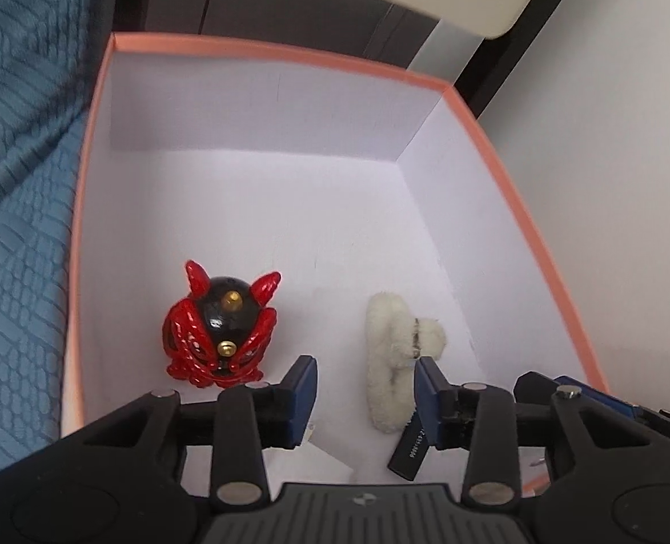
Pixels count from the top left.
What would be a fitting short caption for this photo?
Gripper reaching over a box of small items
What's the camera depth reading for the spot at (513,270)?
Approximately 0.325 meters
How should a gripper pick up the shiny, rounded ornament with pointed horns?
Grip its rounded body gently, avoiding the horns
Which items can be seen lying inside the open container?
Red-and-black horned figurine, fuzzy cream item, black lettered stick, white object
